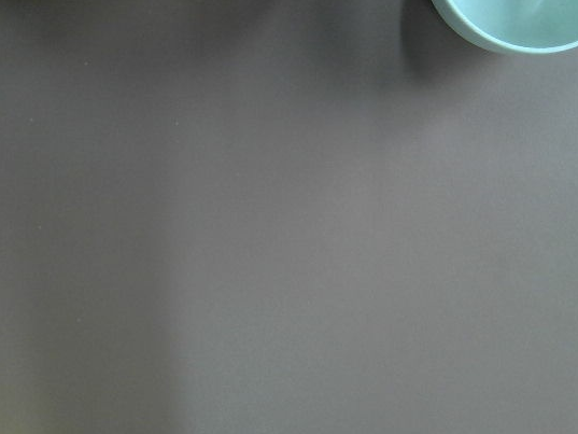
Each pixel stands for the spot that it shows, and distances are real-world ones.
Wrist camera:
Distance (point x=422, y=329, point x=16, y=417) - 27.9 cm
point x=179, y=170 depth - 32.9 cm
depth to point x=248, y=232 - 33.5 cm
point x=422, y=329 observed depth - 34.8 cm
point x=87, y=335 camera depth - 33.3 cm
